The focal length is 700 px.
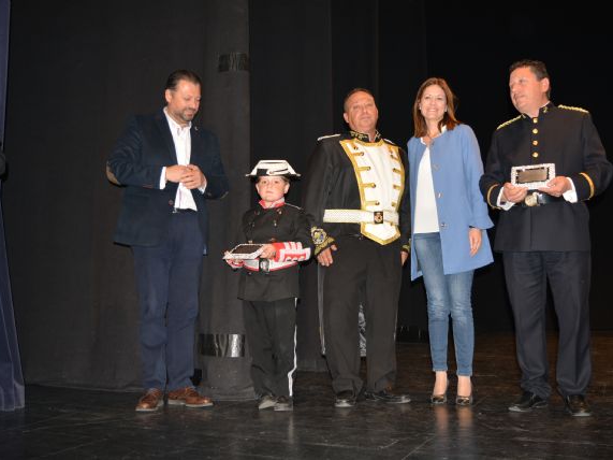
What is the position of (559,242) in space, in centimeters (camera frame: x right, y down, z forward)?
(118, 6, 327)

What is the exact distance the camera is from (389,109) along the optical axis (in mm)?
6719

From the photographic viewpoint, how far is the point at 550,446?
8.56ft

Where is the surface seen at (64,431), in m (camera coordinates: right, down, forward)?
(-1.05, 0.87, 3.04)

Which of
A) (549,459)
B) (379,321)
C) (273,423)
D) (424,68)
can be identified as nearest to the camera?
(549,459)

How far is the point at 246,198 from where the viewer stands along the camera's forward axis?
4.07 meters

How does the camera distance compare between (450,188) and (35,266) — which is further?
(35,266)

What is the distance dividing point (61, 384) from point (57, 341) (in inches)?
10.9

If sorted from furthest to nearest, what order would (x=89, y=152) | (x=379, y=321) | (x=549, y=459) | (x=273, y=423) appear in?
1. (x=89, y=152)
2. (x=379, y=321)
3. (x=273, y=423)
4. (x=549, y=459)

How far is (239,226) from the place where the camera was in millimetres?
3957

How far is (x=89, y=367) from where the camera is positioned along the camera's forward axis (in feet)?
14.3

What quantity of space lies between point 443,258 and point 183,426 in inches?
59.5

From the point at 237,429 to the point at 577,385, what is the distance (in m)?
1.59

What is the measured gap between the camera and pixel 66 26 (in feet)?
15.2

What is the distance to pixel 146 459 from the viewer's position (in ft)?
8.29

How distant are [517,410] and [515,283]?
605 millimetres

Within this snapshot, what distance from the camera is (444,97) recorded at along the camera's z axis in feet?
12.1

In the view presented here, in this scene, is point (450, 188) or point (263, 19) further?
point (263, 19)

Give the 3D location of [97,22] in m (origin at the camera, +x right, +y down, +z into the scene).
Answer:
(-1.35, -1.34, 4.51)

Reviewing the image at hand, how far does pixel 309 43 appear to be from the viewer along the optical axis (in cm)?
507

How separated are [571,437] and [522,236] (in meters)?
0.99

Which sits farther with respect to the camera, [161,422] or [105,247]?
[105,247]

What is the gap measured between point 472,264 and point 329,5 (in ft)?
7.90
